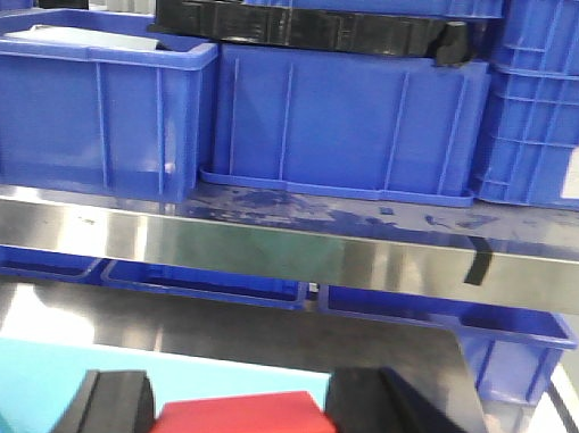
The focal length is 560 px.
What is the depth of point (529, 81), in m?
0.667
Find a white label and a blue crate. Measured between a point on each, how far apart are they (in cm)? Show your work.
White label: at (576, 176), depth ≈ 71.1 cm
Blue crate: at (352, 125), depth ≈ 70.6 cm
Difference in the image plane ≈ 28.8 cm
Depth difference = 71.1 - 70.6 = 0.5 cm
Straight-line distance = √(difference in the image plane² + depth difference²) = √(28.8² + 0.5²) = 28.8 cm
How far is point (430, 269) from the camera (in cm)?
57.2
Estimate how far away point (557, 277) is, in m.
0.558
